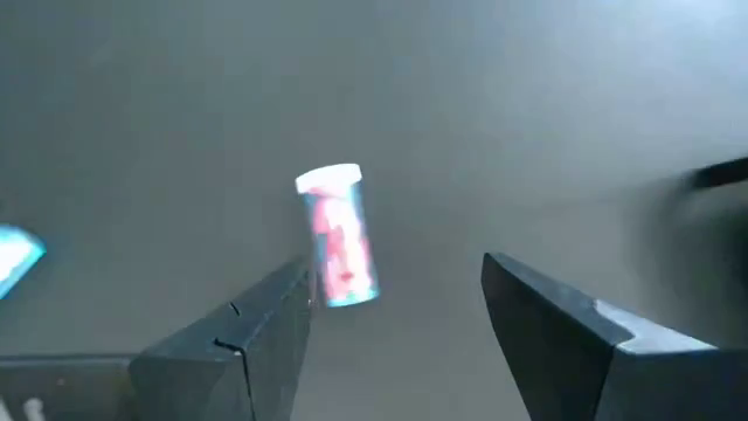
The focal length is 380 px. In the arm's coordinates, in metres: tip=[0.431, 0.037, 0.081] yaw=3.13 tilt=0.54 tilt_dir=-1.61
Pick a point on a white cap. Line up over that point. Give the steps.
White cap: at (339, 176)
Going straight down, the gripper lands at: (390, 276)
Error right in the picture ≈ -0.026 m
Error up in the picture ≈ 0.046 m
Picture right, in the arm's axes = (cos(yaw), sin(yaw)) = (cos(3.13), sin(3.13)) = (-1.000, 0.012)
Picture up, in the arm's axes = (-sin(yaw), cos(yaw)) = (-0.012, -1.000)
Move = error right * picture right + error up * picture up = -0.026 * (-1.000, 0.012) + 0.046 * (-0.012, -1.000) = (0.025, -0.046) m
Target = tip + move = (0.431, 0.037) + (0.025, -0.046) = (0.456, -0.009) m
Distance to move = sqrt(0.025^2 + (-0.046)^2) = 0.052 m
Lined up already (within 0.02 m)? 0.052 >= 0.02, so no
